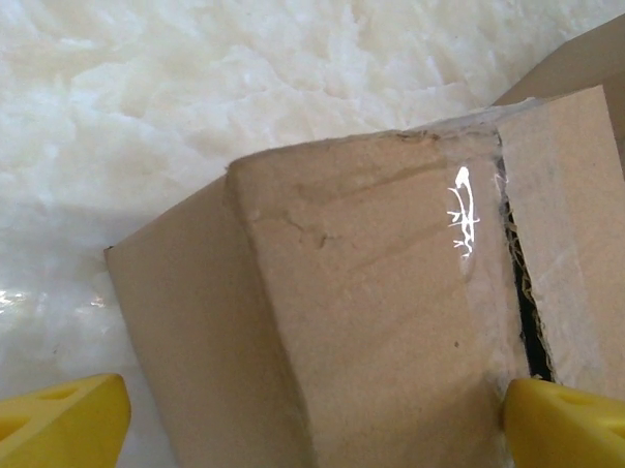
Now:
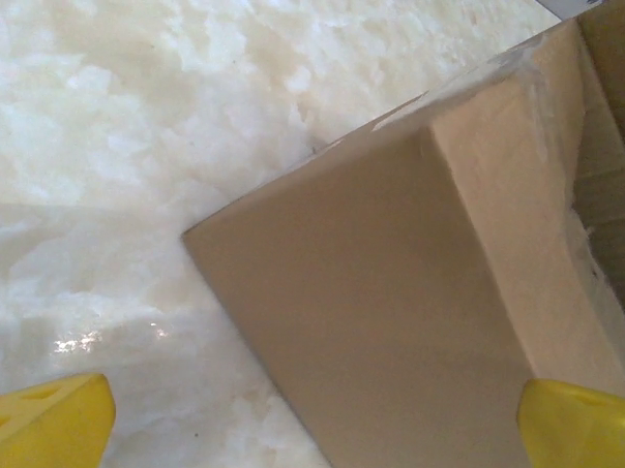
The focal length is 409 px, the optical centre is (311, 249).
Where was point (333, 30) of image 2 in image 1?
out of view
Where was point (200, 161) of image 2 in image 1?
[254, 32]
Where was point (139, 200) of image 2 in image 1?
[194, 51]
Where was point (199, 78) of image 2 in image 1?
out of view
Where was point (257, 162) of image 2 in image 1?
[307, 47]
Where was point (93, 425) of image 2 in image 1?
on the gripper
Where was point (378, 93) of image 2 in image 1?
[430, 16]
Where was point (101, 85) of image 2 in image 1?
out of view
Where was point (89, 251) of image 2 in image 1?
[144, 83]
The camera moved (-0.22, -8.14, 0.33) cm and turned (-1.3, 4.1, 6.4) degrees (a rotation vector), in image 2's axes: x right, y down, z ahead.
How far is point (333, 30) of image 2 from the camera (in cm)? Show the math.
Match in image 1: out of view, so can't triangulate
Depth ≈ 31.1 cm
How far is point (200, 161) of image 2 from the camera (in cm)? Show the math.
Match in image 1: (254, 32)
Lens distortion: small
With the camera's turn undone = (254, 32) rotated by (1.3, -4.1, -6.4) degrees = (198, 26)
Disparity in y = 26 - 161 = -135 px
Pixels from centre = 26 - 249 = -223 px
Depth = (focal length × move down - pixels from centre × move ahead) / disparity = (409 × (-8.14) - (-223) × 0.33) / (-135) = (-3329.26 - (-73.59)) / (-135) = -3255.67 / (-135) = 24.1 cm
